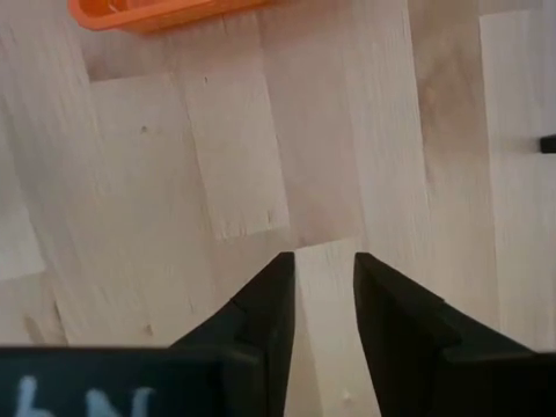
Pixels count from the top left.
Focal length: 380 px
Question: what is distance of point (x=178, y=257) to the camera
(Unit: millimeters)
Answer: 220 millimeters

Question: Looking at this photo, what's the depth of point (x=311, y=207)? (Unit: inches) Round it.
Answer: 9 inches

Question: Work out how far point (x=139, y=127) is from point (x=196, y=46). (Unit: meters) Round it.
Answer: 0.05 meters

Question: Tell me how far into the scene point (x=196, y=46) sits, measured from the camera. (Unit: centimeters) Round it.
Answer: 20 centimeters

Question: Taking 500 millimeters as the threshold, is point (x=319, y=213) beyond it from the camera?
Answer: no

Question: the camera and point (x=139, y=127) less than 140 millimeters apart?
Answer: no

